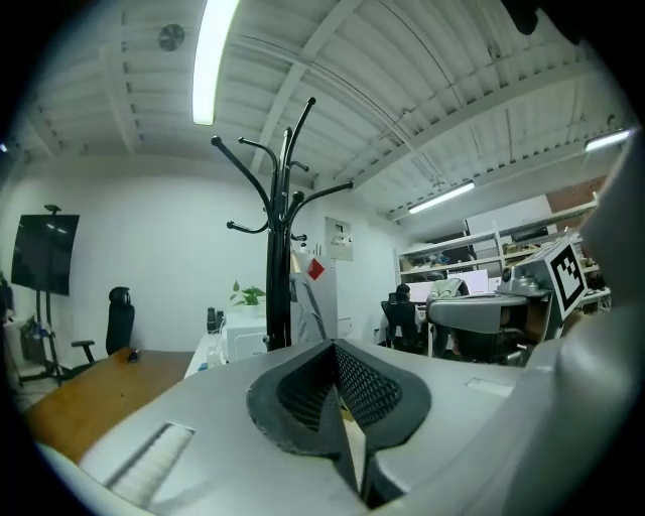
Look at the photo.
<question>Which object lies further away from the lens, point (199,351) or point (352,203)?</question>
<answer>point (352,203)</answer>
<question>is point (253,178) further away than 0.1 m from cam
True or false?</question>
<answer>true</answer>
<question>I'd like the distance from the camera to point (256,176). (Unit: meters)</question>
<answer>approximately 1.71 m</answer>
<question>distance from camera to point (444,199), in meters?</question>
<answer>approximately 1.85 m</answer>
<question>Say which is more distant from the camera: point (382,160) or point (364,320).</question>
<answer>point (364,320)</answer>
